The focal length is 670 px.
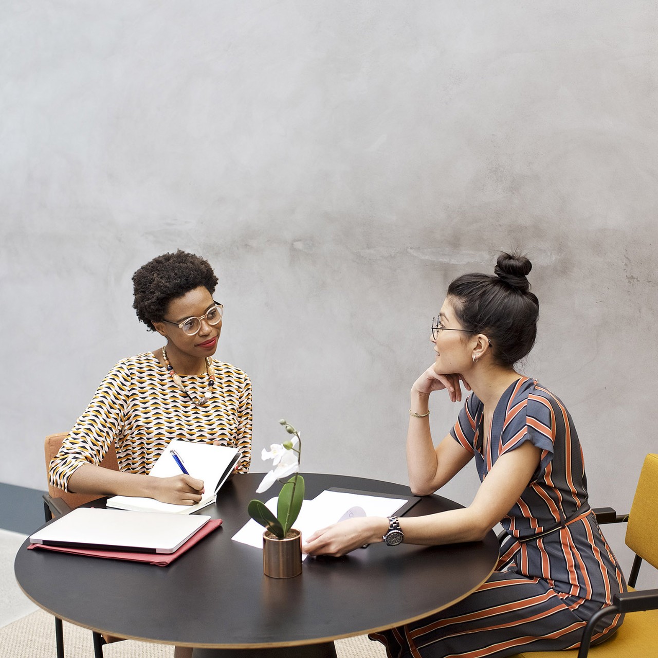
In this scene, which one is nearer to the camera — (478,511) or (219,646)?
(219,646)

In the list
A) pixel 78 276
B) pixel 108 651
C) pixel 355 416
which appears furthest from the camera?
pixel 78 276

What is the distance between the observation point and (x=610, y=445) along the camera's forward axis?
2943 mm

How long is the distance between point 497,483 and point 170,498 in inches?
33.8

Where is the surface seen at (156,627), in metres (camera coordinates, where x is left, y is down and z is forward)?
(0.31, 0.54, 1.20)

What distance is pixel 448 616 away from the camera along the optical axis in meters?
1.63

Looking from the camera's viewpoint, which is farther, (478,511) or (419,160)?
(419,160)

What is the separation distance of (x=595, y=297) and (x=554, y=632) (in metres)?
1.68

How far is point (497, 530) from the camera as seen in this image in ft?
10.7

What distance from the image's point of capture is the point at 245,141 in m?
3.54

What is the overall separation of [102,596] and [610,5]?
2857 millimetres

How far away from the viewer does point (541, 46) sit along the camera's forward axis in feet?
9.43

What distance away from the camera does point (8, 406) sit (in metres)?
4.55

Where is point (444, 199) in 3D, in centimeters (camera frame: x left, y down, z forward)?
(-54, -61, 312)

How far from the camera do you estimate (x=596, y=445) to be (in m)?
2.97

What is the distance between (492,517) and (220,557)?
2.11ft

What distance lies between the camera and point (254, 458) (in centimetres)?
372

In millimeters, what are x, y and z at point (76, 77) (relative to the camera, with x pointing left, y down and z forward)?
(1540, -1530, 4055)

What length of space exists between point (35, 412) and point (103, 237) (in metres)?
1.31

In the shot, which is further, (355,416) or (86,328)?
(86,328)

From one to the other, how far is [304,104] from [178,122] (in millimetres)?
797

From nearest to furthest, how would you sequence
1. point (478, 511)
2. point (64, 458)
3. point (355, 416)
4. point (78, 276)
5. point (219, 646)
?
point (219, 646)
point (478, 511)
point (64, 458)
point (355, 416)
point (78, 276)

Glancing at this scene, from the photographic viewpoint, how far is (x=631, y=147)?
2.78 m
